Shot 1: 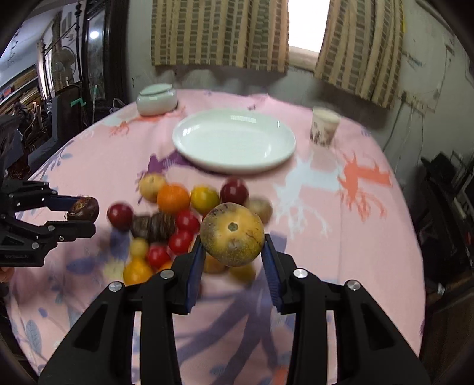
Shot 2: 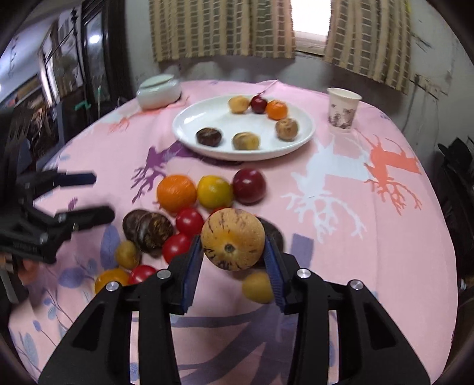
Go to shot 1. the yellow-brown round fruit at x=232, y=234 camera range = 4 in
